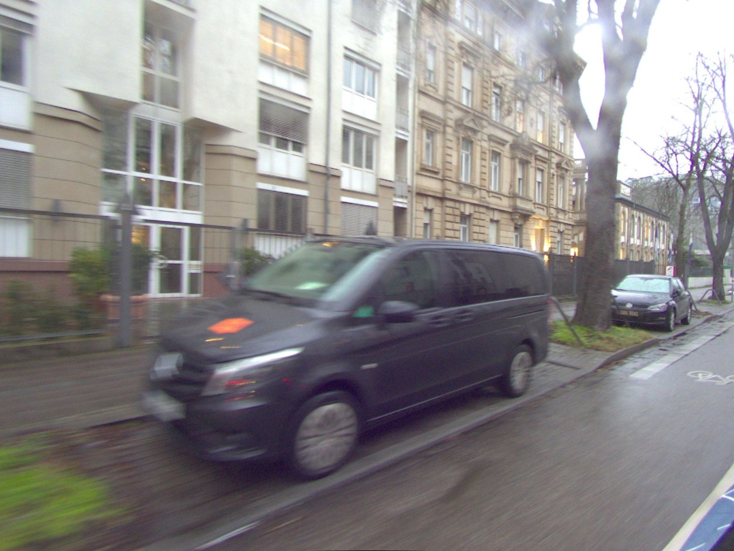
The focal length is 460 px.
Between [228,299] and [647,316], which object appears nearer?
[228,299]

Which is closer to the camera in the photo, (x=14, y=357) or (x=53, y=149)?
(x=14, y=357)

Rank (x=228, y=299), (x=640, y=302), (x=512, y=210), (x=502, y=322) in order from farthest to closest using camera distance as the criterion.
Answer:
(x=512, y=210) > (x=640, y=302) > (x=502, y=322) > (x=228, y=299)

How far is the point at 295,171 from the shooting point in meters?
16.6

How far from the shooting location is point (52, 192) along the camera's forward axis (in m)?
11.2

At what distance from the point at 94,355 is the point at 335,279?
150 inches

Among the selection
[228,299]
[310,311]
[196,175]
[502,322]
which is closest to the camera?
[310,311]

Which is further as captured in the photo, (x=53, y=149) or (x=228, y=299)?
(x=53, y=149)

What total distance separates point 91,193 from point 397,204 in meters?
12.4

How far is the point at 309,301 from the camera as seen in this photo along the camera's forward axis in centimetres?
374

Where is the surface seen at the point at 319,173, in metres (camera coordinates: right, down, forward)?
(-1.76, -3.70, 17.14)

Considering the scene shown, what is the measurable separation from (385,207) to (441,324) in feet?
51.7

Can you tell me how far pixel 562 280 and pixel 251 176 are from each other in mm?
13008

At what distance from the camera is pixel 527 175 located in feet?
94.6

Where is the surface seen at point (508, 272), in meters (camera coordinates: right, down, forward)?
(1.67, -0.04, 5.34)

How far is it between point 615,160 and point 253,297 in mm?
8558

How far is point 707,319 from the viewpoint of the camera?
47.5ft

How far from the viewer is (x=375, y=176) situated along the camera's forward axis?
19.4m

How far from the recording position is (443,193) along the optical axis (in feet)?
73.6

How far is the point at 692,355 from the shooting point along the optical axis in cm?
836

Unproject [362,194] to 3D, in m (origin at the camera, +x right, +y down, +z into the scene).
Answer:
(-0.18, -3.18, 18.68)

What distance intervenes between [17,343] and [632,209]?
164 ft

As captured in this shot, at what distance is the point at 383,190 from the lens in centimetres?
1955
